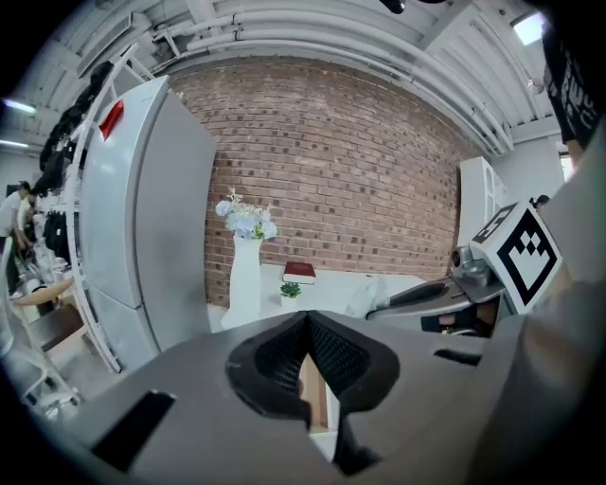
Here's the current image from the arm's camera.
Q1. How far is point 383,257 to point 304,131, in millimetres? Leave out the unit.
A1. 1081

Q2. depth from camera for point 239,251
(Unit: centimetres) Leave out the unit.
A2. 35.5

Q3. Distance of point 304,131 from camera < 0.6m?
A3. no

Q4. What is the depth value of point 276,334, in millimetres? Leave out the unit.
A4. 71

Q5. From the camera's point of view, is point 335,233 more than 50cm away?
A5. yes

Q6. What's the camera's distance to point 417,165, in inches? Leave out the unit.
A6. 37.3

